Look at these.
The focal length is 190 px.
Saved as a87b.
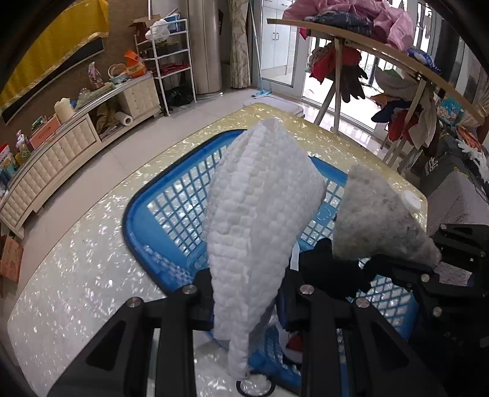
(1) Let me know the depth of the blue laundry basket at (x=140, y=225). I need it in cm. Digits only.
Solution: 14.1
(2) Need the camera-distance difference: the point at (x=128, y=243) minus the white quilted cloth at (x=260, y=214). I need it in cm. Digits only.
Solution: 4.8
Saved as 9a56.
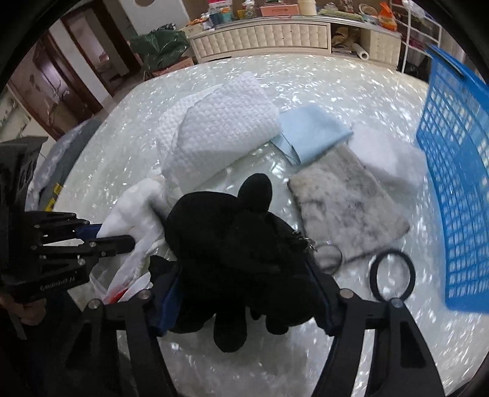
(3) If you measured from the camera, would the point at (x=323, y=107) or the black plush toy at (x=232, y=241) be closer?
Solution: black plush toy at (x=232, y=241)
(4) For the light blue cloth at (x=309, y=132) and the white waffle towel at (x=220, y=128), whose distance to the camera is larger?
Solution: light blue cloth
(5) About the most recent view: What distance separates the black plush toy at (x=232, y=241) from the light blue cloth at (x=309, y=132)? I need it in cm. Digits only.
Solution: 16.2
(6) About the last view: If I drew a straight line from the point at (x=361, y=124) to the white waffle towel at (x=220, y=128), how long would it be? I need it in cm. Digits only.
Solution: 17.0
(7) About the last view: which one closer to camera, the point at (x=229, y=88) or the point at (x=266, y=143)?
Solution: point at (x=229, y=88)
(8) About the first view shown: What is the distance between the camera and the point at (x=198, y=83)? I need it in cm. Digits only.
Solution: 137.8
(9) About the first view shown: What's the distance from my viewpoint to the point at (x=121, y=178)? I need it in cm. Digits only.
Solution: 91.6
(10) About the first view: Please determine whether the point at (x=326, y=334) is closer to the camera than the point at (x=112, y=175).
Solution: Yep.
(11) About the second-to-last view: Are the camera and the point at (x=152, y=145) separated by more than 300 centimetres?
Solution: Nope.
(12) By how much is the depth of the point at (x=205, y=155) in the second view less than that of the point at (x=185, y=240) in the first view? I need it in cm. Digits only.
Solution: 4.6
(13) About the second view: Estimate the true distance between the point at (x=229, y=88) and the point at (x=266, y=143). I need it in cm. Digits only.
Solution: 7.4
